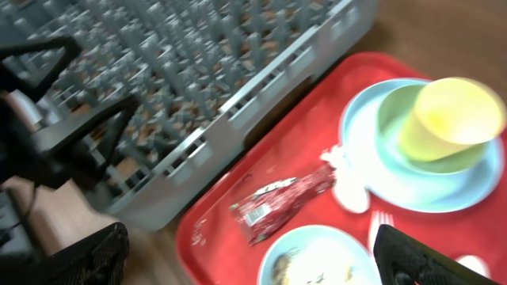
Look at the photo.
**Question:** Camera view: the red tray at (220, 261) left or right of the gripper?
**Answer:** Left.

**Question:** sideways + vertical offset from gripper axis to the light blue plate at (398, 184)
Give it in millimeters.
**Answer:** Right: 182 mm, then down: 109 mm.

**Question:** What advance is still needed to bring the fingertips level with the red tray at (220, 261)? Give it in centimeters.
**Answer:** Approx. 14.8 cm.

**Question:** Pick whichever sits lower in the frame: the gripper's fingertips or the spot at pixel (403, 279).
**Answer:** The spot at pixel (403, 279).

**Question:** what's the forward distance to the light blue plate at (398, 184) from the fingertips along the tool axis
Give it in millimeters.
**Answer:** Approx. 195 mm.

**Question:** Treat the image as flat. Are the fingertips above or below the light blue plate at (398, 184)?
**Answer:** Below.

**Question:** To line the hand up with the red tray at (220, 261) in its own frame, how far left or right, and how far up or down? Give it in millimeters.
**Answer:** Left: 38 mm, then down: 188 mm.

